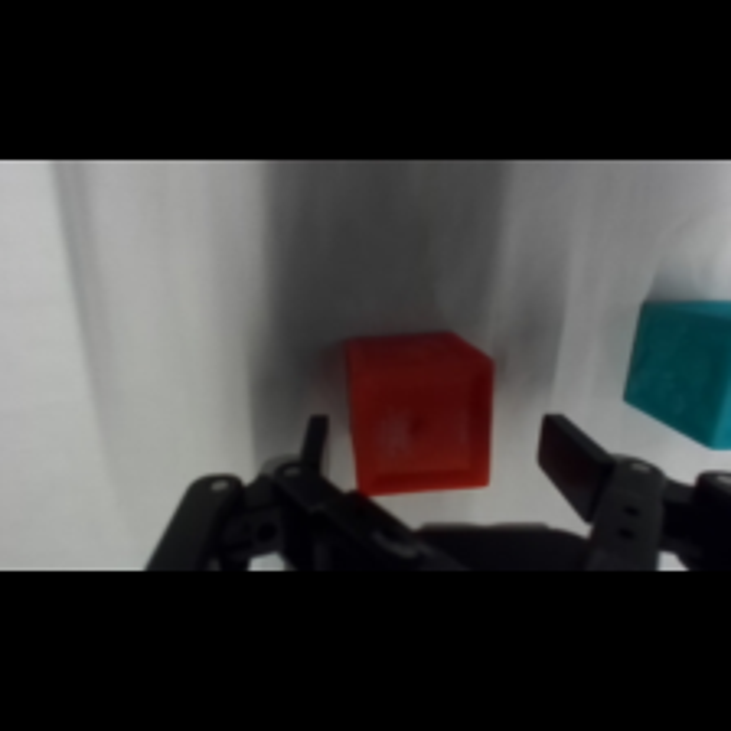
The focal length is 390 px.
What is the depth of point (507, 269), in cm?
19.2
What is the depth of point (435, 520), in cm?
23.0
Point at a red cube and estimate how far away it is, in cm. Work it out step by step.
Position in the image: (419, 412)
Edges: (349, 417), (492, 406)
Apparent size = √((492 − 349)² + (417 − 406)²) = 143 px
Actual size ≈ 5.7 cm
Depth = focal length × actual size ÷ apparent size = 390 × 5.7 ÷ 143 = 15.5 cm
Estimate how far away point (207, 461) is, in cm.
20.8
